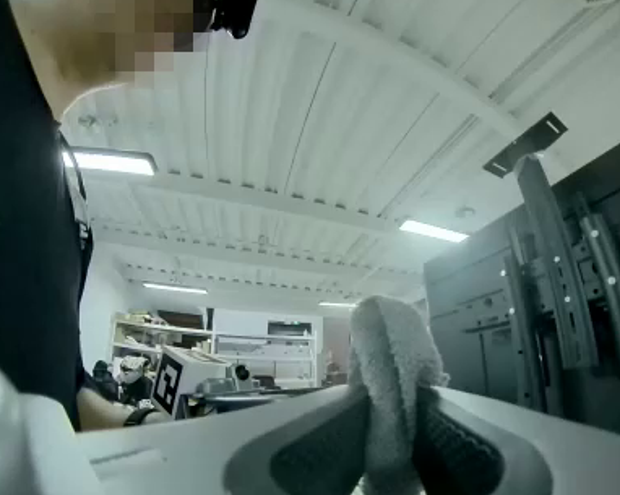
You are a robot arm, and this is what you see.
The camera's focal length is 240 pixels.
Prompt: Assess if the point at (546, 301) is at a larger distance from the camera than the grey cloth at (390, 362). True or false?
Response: True.

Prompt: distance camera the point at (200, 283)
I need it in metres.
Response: It's about 5.102 m away.

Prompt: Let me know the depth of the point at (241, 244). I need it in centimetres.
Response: The camera is 379.5 cm from the point at (241, 244).

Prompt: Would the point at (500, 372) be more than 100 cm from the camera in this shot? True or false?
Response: False.

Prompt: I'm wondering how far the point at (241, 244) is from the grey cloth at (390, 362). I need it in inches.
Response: Best guess: 151.8 in.

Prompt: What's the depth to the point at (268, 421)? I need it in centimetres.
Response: That's 6.9 cm.

